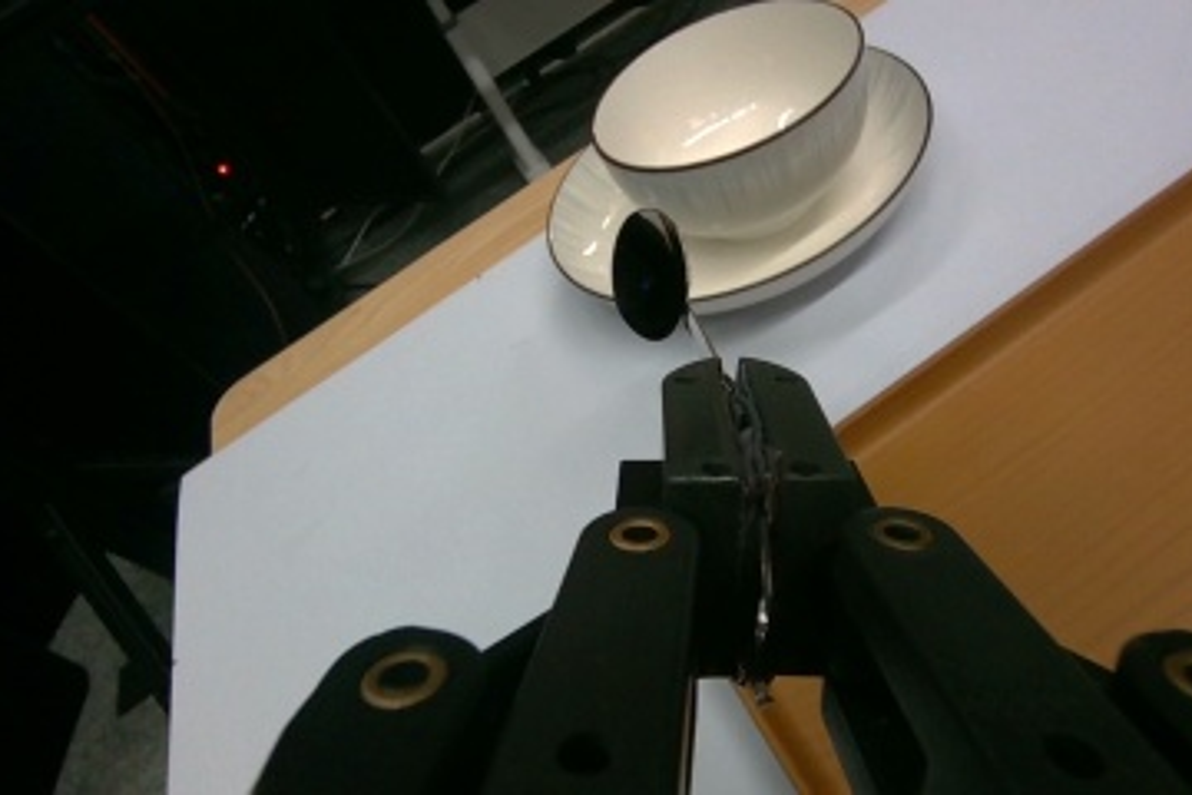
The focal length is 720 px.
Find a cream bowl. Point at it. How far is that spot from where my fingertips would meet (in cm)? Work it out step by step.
Where the fingertips would meet: pixel (727, 439), depth ≈ 11.2 cm
Cream bowl: pixel (726, 114), depth ≈ 33.5 cm
Ahead = object depth - fingertip depth = 33.5 - 11.2 = 22.3 cm
Right of the fingertips ≈ 2.1 cm
Down from the fingertips ≈ -13.9 cm
Distance = sqrt(ahead^2 + right^2 + down^2) = sqrt(22.3^2 + 2.1^2 + (-13.9)^2) = 26.4 cm
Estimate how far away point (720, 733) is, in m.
0.206
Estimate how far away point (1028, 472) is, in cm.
21.5
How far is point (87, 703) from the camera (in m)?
1.233
